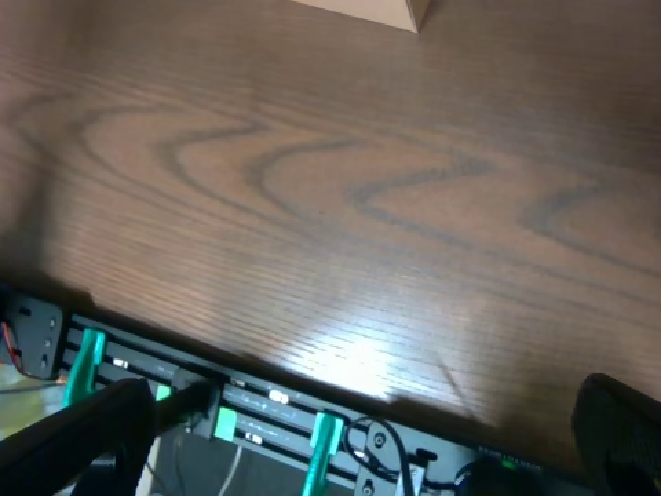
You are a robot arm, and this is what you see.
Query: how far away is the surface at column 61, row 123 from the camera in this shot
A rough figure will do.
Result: Around 47 cm.
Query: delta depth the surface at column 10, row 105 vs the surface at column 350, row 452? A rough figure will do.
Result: Around 15 cm.
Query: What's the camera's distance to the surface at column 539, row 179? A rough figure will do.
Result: Around 32 cm.
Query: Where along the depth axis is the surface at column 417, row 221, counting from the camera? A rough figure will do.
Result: Around 35 cm.
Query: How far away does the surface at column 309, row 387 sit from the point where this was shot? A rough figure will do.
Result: Around 38 cm.
